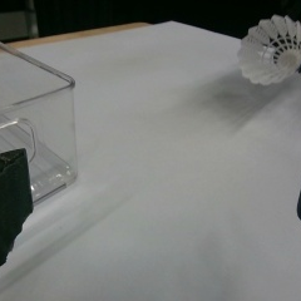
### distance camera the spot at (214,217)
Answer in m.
It's 0.194 metres away.

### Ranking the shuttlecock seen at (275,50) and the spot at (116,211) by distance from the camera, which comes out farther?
The farther one is the shuttlecock seen at (275,50).

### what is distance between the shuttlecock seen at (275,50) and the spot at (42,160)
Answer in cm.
Somewhere around 24.5 centimetres.

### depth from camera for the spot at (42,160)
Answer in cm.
About 16.9 centimetres from the camera.

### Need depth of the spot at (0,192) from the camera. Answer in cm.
7.1 centimetres, roughly.

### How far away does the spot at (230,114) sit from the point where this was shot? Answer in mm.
It's about 323 millimetres away.

